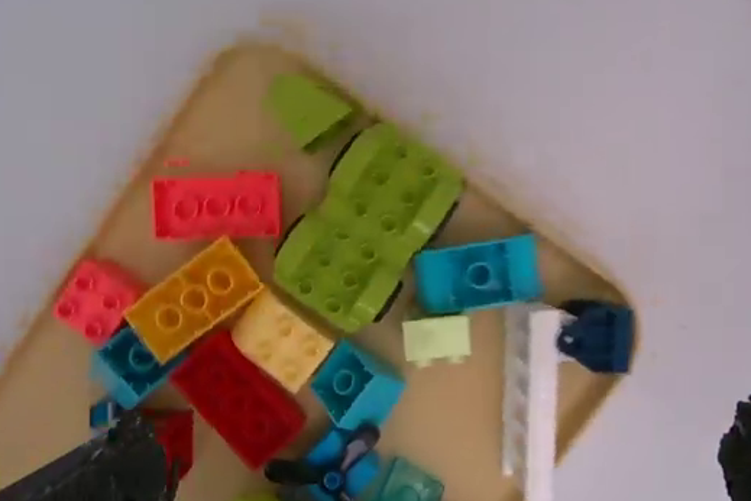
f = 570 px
The gap from the gripper tips to the blue brick @ (x=489, y=272) is around 0.191 metres.
Horizontally, the deeper yellow rectangular brick @ (x=216, y=283) is offset from the gripper to the left.
Measured at the fingertips, my distance to the yellow-orange brick @ (x=271, y=336) is 0.207 metres.
Counting only the direction the gripper points, the deeper yellow rectangular brick @ (x=216, y=283) is ahead of the jaw tips by 0.174 metres.
